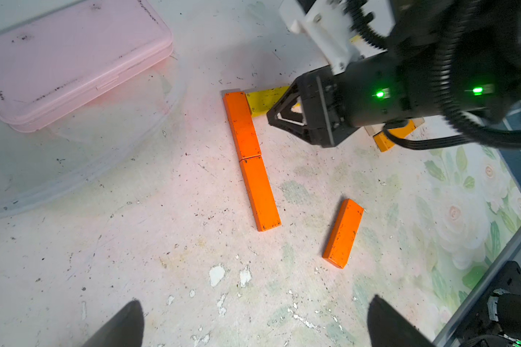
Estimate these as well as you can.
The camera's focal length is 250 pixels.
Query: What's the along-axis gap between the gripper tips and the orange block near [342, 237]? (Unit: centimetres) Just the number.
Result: 19.8
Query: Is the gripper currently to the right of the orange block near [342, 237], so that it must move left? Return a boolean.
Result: False
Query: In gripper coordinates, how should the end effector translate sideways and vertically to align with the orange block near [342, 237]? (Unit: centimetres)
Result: 12.1 right, 15.1 down
